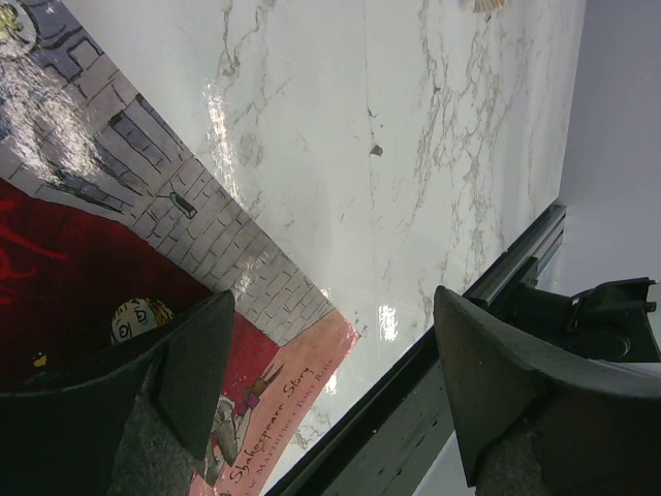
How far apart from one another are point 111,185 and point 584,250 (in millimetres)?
785

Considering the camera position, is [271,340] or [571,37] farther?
[571,37]

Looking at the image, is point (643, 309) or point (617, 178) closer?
point (643, 309)

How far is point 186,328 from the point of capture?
105 mm

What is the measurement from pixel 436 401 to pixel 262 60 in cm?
32.1

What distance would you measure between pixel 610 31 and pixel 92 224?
71.1 centimetres

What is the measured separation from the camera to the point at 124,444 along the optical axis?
0.07 meters

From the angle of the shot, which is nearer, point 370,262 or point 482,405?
point 482,405

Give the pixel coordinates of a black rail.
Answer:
[485, 300]

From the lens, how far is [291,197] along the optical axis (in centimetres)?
17.7

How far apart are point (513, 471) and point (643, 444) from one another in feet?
0.12

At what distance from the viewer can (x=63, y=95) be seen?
3.92 inches

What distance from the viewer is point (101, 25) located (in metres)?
0.11

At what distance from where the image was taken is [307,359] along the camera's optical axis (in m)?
0.19

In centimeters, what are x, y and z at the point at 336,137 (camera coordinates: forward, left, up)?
(19.2, 0.0, 5.3)

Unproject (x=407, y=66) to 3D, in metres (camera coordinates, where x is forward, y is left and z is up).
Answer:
(0.228, -0.040, 0.104)

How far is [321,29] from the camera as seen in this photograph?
6.74 inches

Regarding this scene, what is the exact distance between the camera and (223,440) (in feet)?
0.54
